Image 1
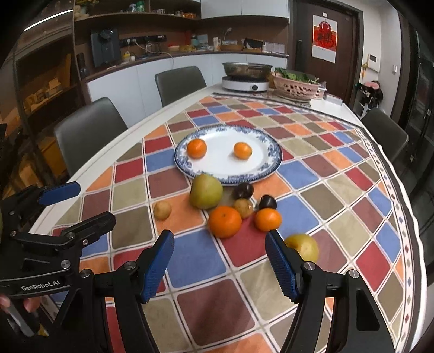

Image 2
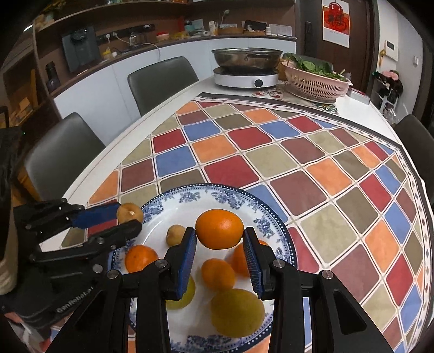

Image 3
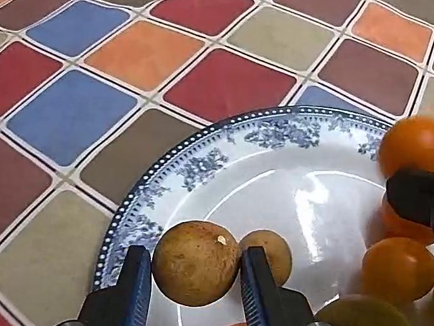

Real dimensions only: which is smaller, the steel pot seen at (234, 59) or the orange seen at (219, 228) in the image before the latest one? orange
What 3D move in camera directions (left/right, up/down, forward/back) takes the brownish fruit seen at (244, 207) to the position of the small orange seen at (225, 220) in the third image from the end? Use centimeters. 2.6 to the left / 1.2 down / 2.2 back
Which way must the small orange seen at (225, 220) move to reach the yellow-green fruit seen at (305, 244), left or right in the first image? right
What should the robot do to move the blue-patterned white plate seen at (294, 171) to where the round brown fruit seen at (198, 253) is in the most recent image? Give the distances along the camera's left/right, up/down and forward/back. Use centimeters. 5.3 to the left / 1.9 down / 10.2 back
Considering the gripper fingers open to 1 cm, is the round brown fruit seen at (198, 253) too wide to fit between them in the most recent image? yes
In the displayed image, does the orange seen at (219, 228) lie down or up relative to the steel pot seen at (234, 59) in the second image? down
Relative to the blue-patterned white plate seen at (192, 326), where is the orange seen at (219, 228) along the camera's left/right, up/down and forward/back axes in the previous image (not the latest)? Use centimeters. 2.8 to the right / 11.5 up / 1.9 back
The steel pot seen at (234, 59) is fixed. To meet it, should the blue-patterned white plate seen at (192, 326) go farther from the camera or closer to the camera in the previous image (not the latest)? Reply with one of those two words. farther
